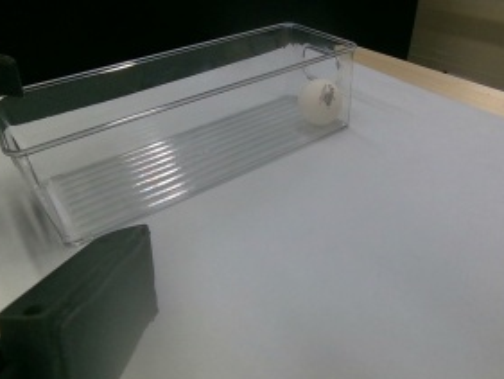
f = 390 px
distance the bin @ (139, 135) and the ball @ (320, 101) 14.8 centimeters.
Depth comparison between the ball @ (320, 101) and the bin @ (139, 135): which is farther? The ball.
